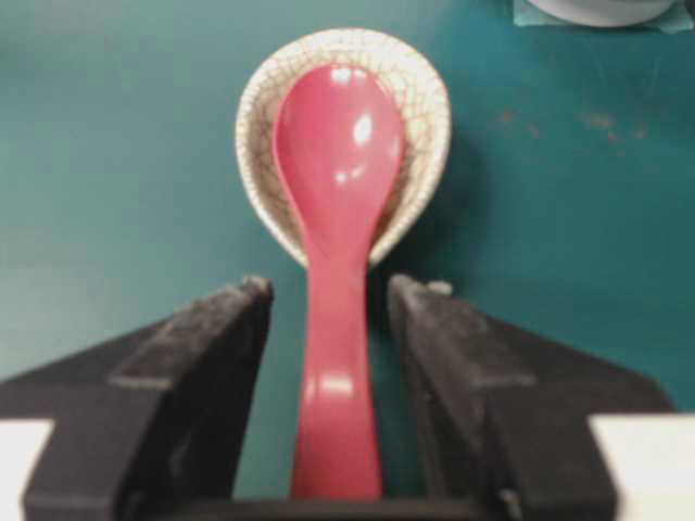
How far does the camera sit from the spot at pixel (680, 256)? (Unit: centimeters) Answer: About 20.8 cm.
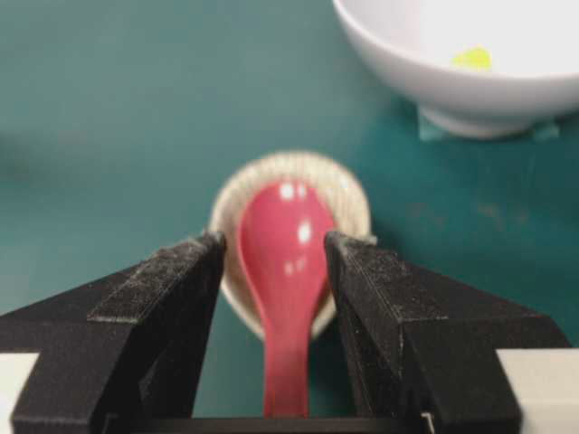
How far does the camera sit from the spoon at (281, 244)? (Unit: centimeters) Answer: About 22.4 cm.
